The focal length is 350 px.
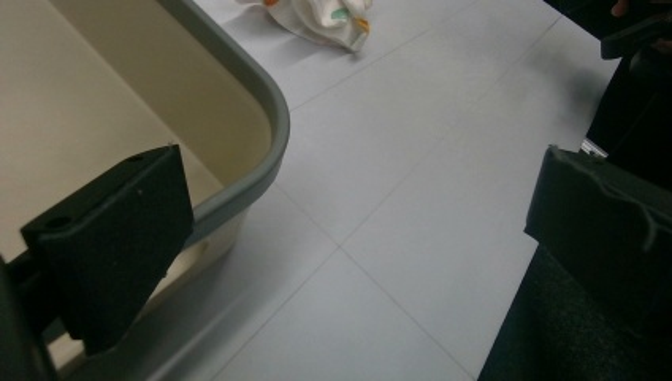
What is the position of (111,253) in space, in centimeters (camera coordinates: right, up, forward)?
(-4.1, -1.1, 6.2)

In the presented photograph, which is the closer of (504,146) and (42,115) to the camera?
(42,115)

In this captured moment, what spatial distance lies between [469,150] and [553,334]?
0.148 meters

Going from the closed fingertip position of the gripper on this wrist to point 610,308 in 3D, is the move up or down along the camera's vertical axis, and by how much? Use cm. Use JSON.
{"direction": "down", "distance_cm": 2.8}

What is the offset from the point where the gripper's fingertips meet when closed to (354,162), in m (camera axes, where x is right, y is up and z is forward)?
(0.008, 0.015, 0.136)

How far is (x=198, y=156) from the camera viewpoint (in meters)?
0.199

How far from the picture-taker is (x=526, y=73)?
0.394 m

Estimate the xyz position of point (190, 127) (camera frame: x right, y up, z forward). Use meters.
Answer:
(-0.079, 0.034, 0.187)

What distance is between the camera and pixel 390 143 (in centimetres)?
26.5

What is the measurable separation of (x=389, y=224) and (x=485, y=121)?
165 mm

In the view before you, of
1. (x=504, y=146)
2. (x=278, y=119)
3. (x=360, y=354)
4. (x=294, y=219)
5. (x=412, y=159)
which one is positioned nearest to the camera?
(x=278, y=119)

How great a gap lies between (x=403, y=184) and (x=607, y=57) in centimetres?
24.8

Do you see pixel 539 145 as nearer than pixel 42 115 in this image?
No

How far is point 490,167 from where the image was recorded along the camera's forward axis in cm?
28.9

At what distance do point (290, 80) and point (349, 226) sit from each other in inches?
4.93

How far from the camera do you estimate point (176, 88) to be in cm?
17.6

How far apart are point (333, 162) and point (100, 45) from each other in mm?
164

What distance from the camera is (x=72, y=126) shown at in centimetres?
18.8

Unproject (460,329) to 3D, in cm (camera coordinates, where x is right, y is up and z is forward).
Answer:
(7.4, -8.3, 20.4)

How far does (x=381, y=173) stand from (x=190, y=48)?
0.144 meters

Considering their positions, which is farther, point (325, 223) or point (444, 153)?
point (444, 153)

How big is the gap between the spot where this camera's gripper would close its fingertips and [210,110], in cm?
9.4

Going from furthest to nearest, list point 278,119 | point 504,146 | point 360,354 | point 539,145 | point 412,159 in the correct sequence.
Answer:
1. point 539,145
2. point 504,146
3. point 412,159
4. point 360,354
5. point 278,119

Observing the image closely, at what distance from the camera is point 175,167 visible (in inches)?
3.16

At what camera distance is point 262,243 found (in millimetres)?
193

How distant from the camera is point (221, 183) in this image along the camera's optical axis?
197mm

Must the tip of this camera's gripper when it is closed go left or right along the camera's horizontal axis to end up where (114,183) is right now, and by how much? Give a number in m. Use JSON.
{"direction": "left", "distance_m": 0.048}
